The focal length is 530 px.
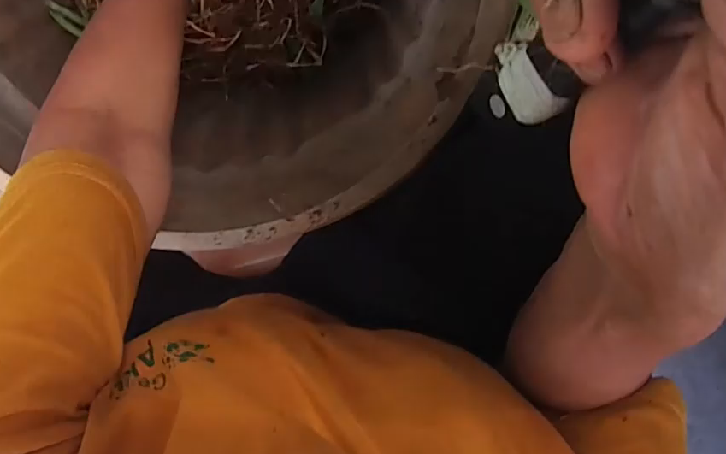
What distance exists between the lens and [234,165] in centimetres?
38.1

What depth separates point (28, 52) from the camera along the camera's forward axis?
35.4 centimetres

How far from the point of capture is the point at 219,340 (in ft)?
0.750

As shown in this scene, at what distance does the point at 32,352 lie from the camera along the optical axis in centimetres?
15.0

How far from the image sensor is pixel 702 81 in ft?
0.498

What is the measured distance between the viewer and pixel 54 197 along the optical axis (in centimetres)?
19.5
